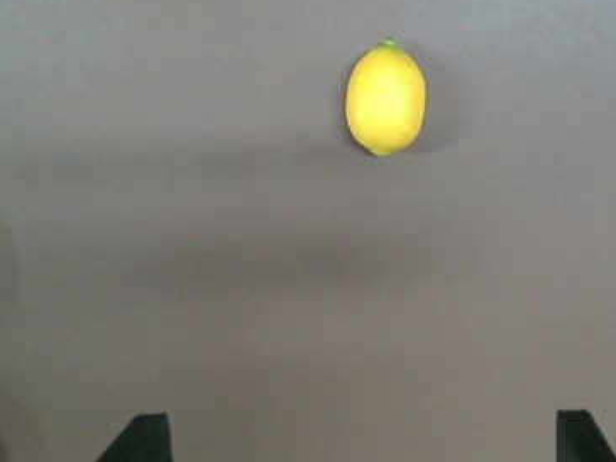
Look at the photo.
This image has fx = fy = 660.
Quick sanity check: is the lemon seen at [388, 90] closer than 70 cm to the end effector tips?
Yes.
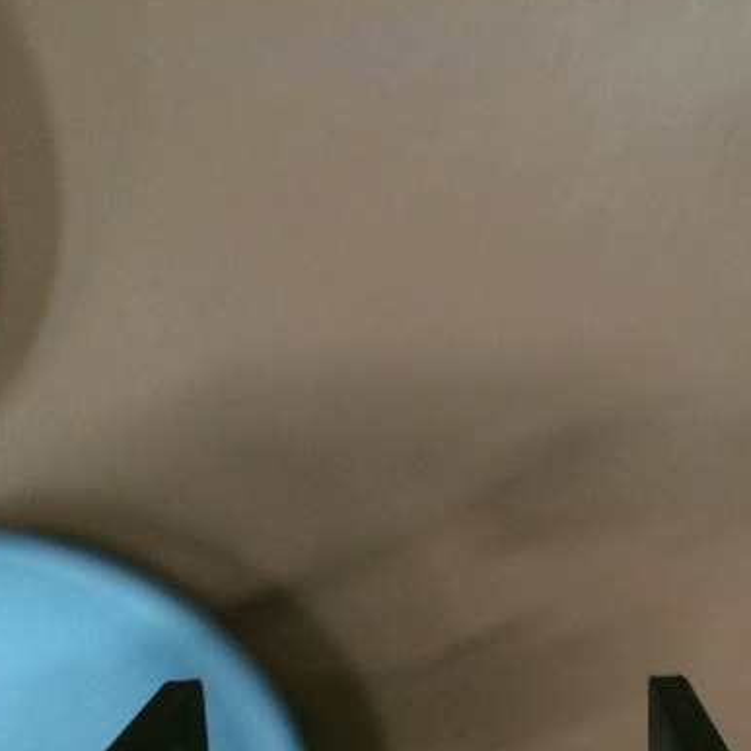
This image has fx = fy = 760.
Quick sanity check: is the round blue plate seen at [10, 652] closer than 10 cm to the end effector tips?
No.
